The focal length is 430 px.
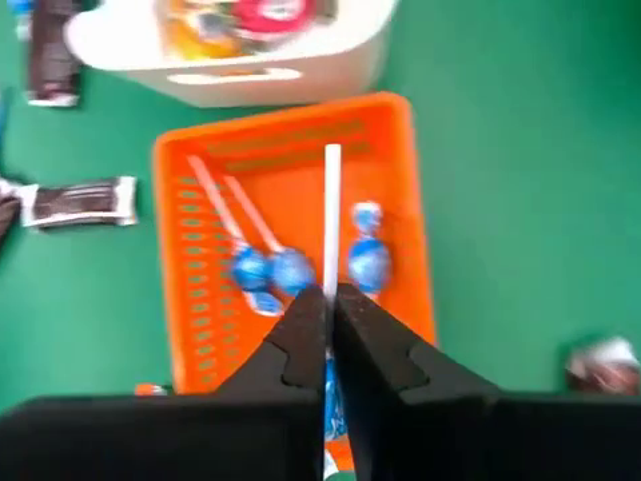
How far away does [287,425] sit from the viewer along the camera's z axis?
34 mm

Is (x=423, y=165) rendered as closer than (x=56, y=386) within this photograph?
Yes

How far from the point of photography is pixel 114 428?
33mm

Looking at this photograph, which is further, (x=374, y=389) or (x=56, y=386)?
(x=56, y=386)

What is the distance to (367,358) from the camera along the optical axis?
0.239 feet

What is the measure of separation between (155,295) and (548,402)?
25.1 cm

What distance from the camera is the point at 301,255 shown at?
9.05 inches

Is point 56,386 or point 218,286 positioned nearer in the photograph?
point 218,286

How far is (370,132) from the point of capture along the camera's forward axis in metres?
0.21

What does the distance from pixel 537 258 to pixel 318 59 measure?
144 millimetres

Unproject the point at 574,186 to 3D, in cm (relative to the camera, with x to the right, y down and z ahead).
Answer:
(12.2, -2.6, 22.1)

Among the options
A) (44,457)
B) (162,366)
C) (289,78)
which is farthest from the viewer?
(162,366)

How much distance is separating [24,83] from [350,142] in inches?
9.09

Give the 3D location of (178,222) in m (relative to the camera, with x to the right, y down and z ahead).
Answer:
(-0.068, -0.009, 0.201)

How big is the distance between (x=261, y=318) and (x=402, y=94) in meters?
0.14

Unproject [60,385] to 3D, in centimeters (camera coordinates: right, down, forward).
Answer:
(-16.9, 9.5, 26.7)

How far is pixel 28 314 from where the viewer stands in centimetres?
27.2

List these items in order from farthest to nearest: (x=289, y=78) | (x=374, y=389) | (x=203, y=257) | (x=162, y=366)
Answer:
(x=162, y=366) → (x=203, y=257) → (x=289, y=78) → (x=374, y=389)

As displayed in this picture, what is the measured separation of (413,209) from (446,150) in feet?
0.23

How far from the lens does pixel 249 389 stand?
0.195 ft

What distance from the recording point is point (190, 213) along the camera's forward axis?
21.1 centimetres

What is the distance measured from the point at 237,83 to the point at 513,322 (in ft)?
0.58

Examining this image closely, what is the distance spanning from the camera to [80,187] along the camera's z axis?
0.26 meters
